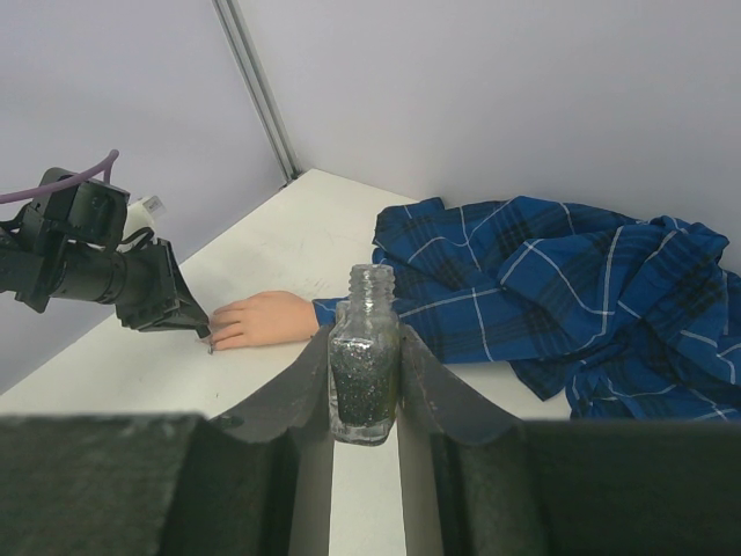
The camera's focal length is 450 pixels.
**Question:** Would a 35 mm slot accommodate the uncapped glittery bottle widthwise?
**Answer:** Yes.

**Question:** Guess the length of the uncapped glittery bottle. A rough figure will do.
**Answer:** Approx. 47 mm.

